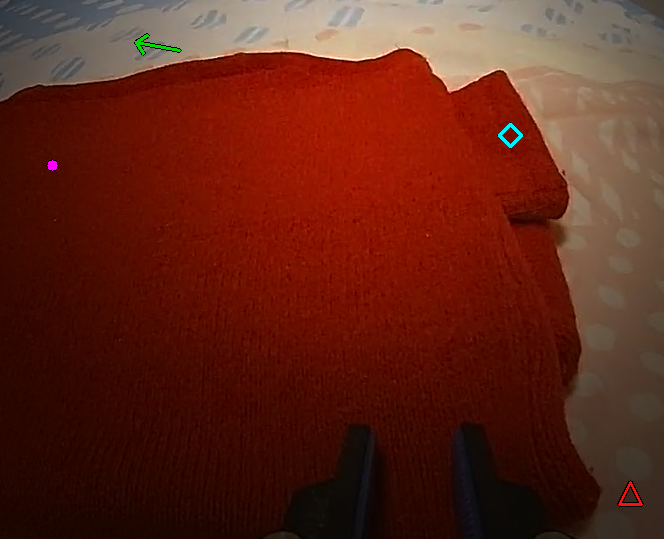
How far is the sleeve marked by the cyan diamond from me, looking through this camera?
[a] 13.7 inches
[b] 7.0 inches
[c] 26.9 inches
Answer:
[b] 7.0 inches
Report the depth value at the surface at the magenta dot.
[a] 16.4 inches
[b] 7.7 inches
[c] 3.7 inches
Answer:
[b] 7.7 inches
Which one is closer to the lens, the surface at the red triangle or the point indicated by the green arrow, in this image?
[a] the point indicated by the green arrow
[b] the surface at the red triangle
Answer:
[b] the surface at the red triangle
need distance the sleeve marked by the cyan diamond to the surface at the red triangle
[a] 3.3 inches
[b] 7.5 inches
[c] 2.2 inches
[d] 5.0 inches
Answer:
[d] 5.0 inches
